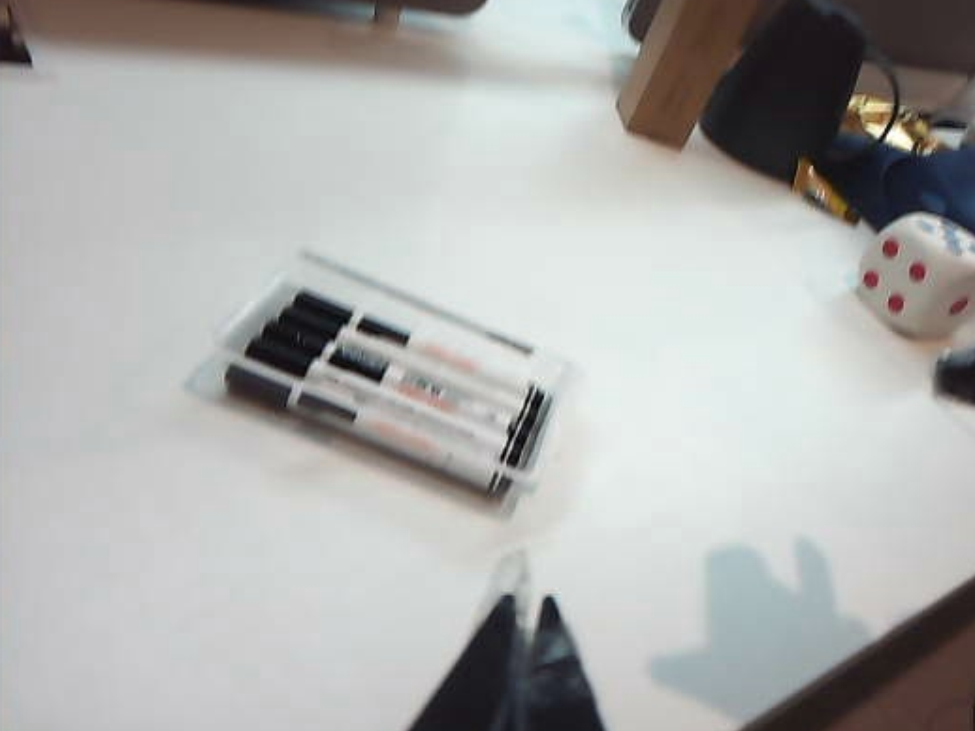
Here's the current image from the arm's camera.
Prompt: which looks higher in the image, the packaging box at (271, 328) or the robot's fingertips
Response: The packaging box at (271, 328)

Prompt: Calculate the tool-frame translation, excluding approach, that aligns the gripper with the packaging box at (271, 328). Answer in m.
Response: Left 0.161 m; down 0.146 m

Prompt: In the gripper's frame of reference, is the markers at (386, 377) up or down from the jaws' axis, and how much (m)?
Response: Down 0.168 m

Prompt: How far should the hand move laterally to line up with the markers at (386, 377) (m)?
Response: Left 0.105 m

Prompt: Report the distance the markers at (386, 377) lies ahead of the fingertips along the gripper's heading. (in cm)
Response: 28.9 cm

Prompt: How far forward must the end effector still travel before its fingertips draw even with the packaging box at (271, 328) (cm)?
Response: 29.9 cm

